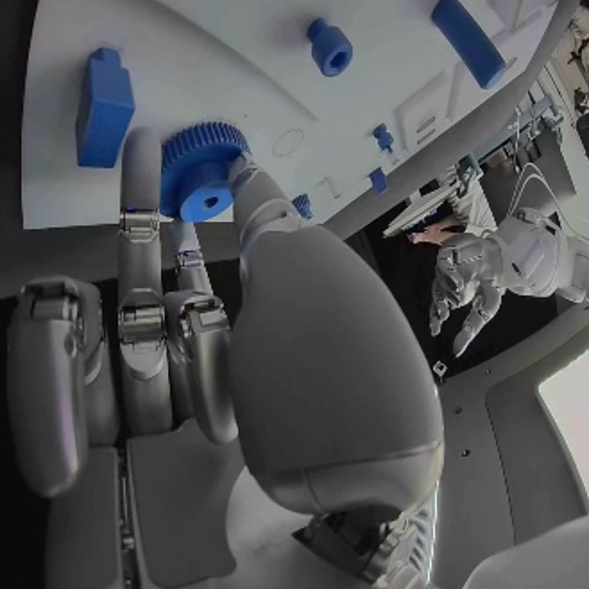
Please report the distance between the lens and the blue block near (102, 104).

Looking through the camera, the blue block near (102, 104) is about 1.6 inches away.

Figure out whether the surface at (196, 154) or the surface at (375, 201) is nearer the camera.

Of the surface at (196, 154) and the surface at (375, 201), the one nearer the lens is the surface at (196, 154).

Who's farther from the camera here, the surface at (70, 36) or the surface at (67, 244)?

When the surface at (70, 36) and the surface at (67, 244) are compared by camera distance, the farther is the surface at (67, 244).

Tell me the distance from the viewpoint to the surface at (174, 56).

Relative to the camera, the surface at (174, 56) sits at a depth of 2.4 inches.

